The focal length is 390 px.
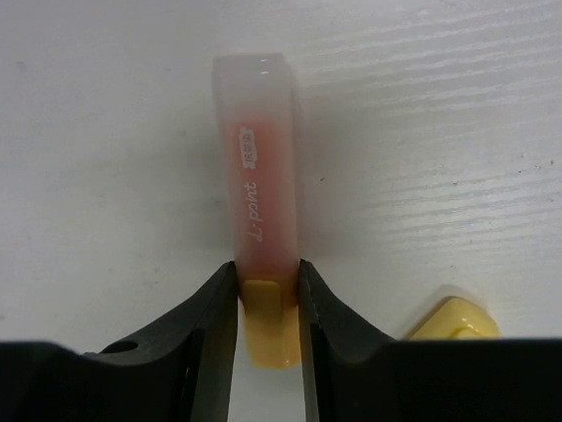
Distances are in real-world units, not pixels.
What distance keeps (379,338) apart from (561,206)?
4.22 inches

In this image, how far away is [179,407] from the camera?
6.2 cm

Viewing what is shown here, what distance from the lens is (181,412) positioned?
64 millimetres

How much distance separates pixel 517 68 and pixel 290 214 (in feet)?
0.28

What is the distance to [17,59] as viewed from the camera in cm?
14.5

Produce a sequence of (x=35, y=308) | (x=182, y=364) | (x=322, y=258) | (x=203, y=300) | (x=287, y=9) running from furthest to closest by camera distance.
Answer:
(x=35, y=308), (x=322, y=258), (x=287, y=9), (x=203, y=300), (x=182, y=364)

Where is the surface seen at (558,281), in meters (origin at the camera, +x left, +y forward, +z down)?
(-0.109, 0.152, 0.028)

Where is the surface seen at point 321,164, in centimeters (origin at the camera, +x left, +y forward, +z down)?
(-1.5, 14.5, -1.7)

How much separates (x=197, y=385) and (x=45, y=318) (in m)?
0.16

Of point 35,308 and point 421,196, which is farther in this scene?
point 35,308

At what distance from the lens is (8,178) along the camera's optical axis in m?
0.17

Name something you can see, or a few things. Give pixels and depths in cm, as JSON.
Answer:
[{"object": "orange highlighter", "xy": [260, 207], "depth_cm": 13.0}]

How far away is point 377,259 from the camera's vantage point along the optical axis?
158 millimetres

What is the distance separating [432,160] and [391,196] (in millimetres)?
19

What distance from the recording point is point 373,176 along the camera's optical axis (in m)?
0.14

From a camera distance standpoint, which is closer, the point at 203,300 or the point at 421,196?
the point at 203,300

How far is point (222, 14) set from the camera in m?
0.13

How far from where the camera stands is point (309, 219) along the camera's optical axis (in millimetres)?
155
